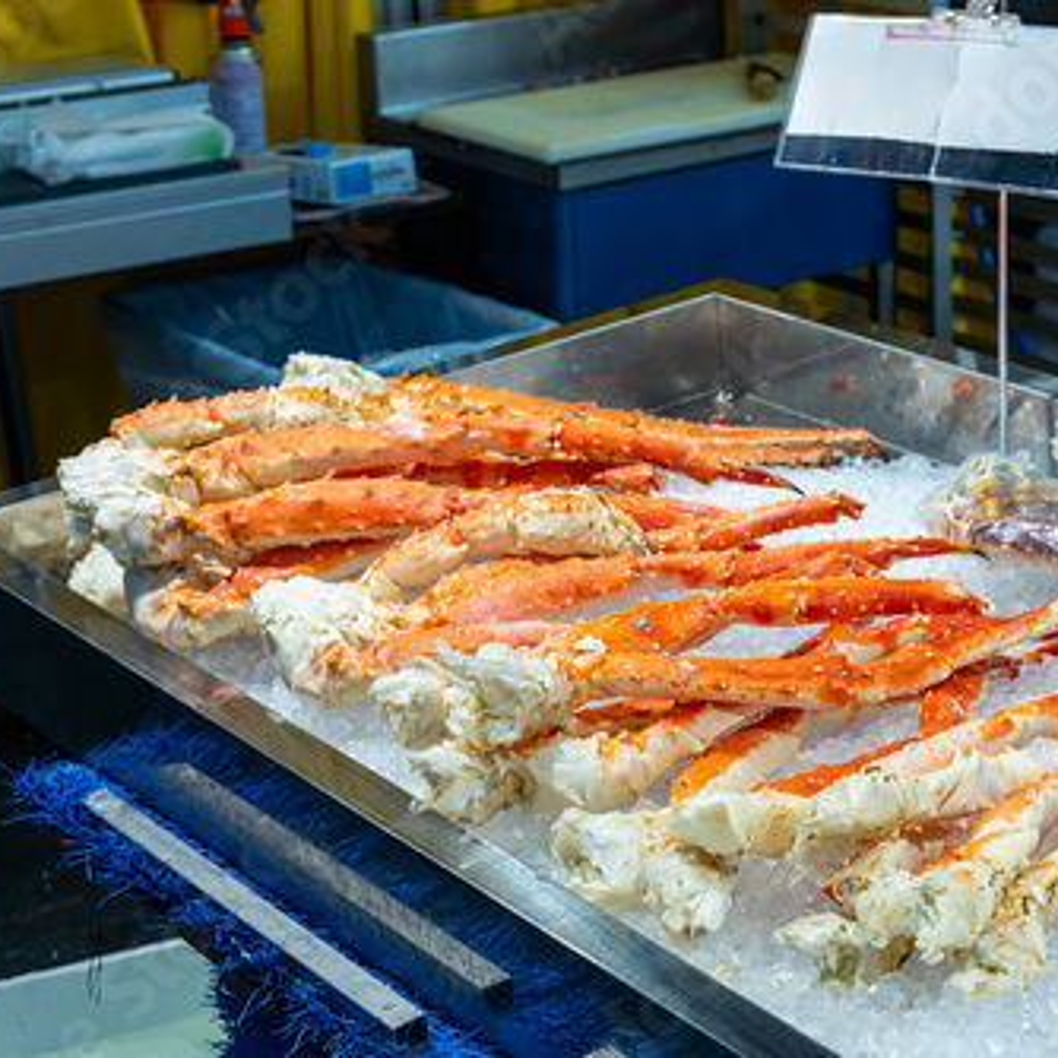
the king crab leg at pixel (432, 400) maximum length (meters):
0.56
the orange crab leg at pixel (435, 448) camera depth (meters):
2.13
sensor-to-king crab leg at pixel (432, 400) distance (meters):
2.20
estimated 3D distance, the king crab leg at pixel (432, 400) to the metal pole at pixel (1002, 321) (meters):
0.43
